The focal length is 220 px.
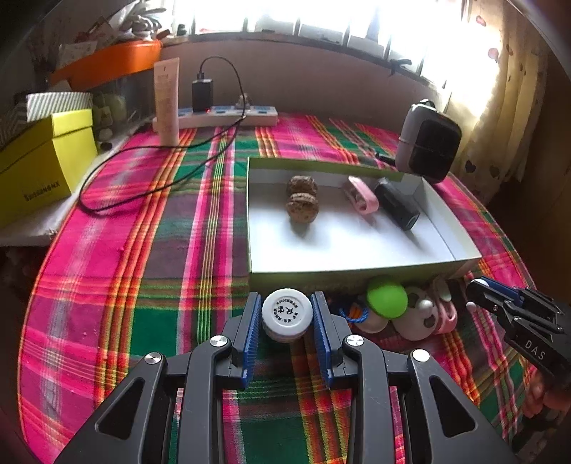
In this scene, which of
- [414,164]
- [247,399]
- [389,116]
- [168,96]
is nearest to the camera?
[247,399]

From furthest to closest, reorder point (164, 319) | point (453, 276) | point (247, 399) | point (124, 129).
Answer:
point (124, 129) > point (453, 276) > point (164, 319) > point (247, 399)

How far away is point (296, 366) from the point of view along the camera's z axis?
0.126m

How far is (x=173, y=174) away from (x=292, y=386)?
260 mm

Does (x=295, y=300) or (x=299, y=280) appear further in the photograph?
(x=299, y=280)

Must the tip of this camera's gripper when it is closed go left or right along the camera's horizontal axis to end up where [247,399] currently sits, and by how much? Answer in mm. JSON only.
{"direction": "left", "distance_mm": 23}

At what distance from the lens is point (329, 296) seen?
0.500 ft

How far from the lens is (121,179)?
228 mm

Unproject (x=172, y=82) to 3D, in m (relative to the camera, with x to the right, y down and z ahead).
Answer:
(-0.162, -0.229, 0.223)

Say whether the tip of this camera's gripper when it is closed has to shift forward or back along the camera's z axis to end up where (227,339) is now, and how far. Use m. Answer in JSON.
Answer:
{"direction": "back", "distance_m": 0.052}

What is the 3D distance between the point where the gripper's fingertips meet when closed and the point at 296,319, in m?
0.025

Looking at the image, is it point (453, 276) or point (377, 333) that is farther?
point (453, 276)

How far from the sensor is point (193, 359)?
6.5 centimetres

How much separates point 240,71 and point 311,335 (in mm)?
605

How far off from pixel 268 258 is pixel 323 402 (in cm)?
11.6

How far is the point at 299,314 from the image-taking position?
109 millimetres

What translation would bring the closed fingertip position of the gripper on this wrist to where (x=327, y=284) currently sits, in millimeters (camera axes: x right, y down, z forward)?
(28, -7, 11)

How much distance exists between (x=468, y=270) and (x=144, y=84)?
0.740 metres

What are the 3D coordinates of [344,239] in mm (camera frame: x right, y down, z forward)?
(56, -3, 204)

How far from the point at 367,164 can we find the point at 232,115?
262 mm

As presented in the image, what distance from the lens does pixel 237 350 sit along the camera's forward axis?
73 millimetres

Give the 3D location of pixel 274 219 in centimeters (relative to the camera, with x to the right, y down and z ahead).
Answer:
(-1.0, -2.2, 20.8)

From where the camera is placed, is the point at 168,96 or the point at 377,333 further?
the point at 168,96

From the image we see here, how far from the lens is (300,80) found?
477mm

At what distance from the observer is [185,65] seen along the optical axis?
0.389 metres

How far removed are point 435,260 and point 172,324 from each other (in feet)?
0.851

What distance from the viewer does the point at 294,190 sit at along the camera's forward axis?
0.713 ft
